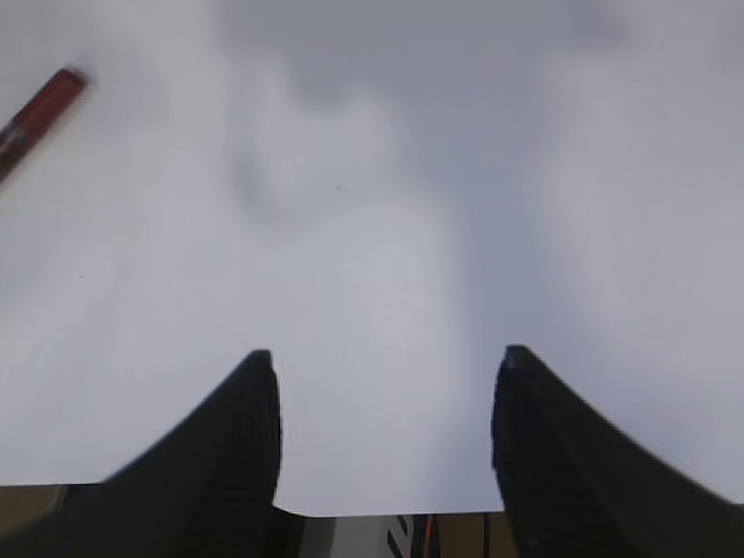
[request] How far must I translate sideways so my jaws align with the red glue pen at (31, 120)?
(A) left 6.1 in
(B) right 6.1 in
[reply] A
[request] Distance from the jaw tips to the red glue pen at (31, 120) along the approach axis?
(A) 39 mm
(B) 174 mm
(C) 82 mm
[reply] B
